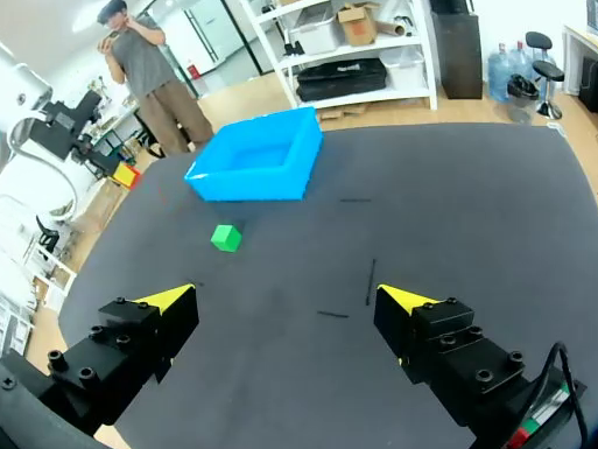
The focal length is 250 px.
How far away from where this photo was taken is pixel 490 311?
18.9 cm

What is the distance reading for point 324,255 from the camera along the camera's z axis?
1.025 ft

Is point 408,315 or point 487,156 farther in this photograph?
point 487,156

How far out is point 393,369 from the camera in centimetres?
20.2

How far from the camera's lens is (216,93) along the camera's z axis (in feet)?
11.645

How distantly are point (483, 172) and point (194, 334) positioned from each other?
47.7 centimetres

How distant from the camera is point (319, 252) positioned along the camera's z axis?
318 mm

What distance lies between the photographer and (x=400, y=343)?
8.5 centimetres

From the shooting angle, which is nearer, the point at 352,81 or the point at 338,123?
the point at 352,81

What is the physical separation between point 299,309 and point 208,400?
17.2cm

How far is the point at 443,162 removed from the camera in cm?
32.1

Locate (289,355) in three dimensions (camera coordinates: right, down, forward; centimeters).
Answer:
(-1.0, 14.7, 25.0)

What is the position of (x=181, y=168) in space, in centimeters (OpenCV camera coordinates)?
(-33.3, -15.4, 63.0)

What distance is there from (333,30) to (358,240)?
1.578 meters

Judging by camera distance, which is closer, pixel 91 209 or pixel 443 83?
pixel 443 83

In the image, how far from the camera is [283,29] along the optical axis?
5.305 ft

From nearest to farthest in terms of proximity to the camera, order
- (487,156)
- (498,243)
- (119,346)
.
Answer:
(119,346) → (498,243) → (487,156)

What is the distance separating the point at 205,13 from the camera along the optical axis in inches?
96.81

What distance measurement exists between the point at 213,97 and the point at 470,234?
4.127 metres

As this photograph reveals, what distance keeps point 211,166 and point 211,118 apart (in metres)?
2.790

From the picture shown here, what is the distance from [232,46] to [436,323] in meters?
4.121

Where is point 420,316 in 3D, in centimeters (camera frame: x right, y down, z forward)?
(4.1, 3.2, 7.3)

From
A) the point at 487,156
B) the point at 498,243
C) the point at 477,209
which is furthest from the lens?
the point at 487,156
